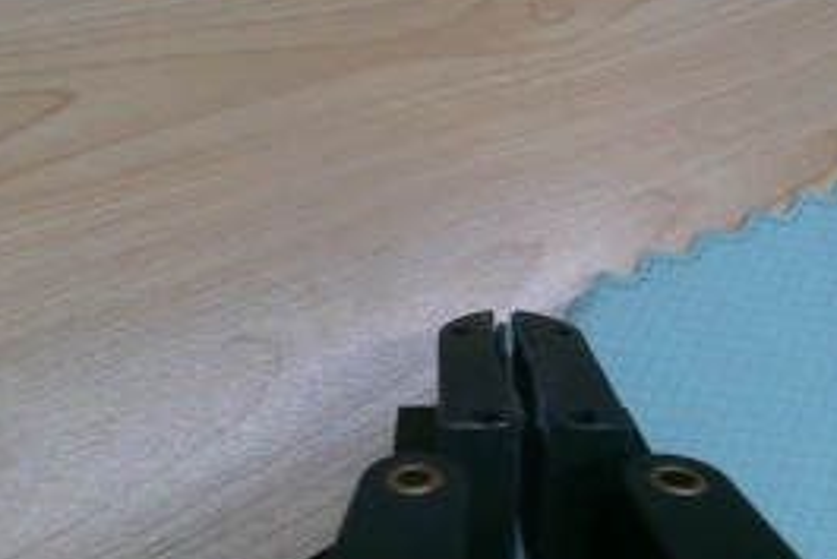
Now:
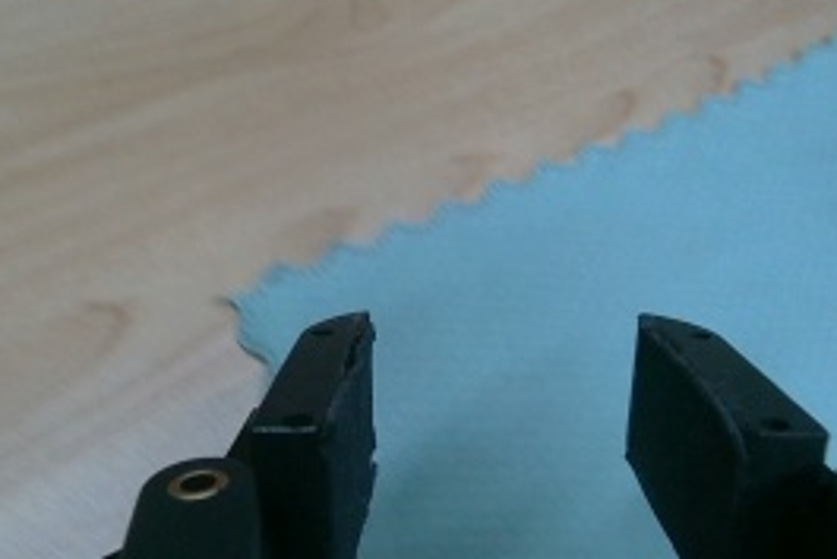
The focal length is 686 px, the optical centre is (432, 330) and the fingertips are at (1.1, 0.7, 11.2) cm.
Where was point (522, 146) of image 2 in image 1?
[727, 187]
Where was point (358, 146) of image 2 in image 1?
[545, 167]
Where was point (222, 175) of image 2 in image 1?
[393, 186]
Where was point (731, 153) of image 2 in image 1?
out of view
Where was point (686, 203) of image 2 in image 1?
out of view
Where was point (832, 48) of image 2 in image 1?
out of view
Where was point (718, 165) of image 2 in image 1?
out of view
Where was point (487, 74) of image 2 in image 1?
[683, 92]
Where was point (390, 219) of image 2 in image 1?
[586, 263]
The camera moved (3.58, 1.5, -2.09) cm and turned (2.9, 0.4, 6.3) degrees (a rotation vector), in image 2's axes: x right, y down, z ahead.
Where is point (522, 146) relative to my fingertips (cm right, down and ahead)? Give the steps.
In image 1: (727, 187)
Lens distortion: small
Corrected for the turn = (727, 187) rotated by (-2.9, -0.4, -6.3) degrees = (703, 192)
Disparity in x = 703 − 522 = 181 px
Pixels from centre = 703 − 432 = 271 px
Depth = (focal length × move right − pixels from centre × move ahead) / disparity = (686 × 3.58 − 271 × (-2.09)) / 181 = (2455.88 − (-566.39)) / 181 = 3022.27 / 181 = 16.7 cm
Right of the camera = (x − centre x) × depth / focal length = (522 − 432) × 16.7 / 686 = 2.2 cm
Down from the camera = (y − centre y) × depth / focal length = (146 − 330) × 16.7 / 686 = -4.5 cm
Offset = (right, down, depth) − fingertips = (2.2, -4.5, 16.7) − (1.1, 0.7, 11.2) = (1.1, -5.2, 5.5) cm
Would the fingertips close on that exact spot? no
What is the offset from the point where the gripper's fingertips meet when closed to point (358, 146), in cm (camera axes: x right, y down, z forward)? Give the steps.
In image 1: (545, 167)
Lens distortion: small
Corrected for the turn = (545, 167) rotated by (-2.9, -0.4, -6.3) degrees = (522, 192)
Disparity in x = 522 − 358 = 164 px
Pixels from centre = 522 − 432 = 90 px
Depth = (focal length × move right − pixels from centre × move ahead) / disparity = (686 × 3.58 − 90 × (-2.09)) / 164 = (2455.88 − (-188.1)) / 164 = 2643.98 / 164 = 16.1 cm
Right of the camera = (x − centre x) × depth / focal length = (358 − 432) × 16.1 / 686 = -1.7 cm
Down from the camera = (y − centre y) × depth / focal length = (146 − 330) × 16.1 / 686 = -4.3 cm
Offset = (right, down, depth) − fingertips = (-1.7, -4.3, 16.1) − (1.1, 0.7, 11.2) = (-2.8, -5.0, 4.9) cm
Would the fingertips close on that exact spot? no
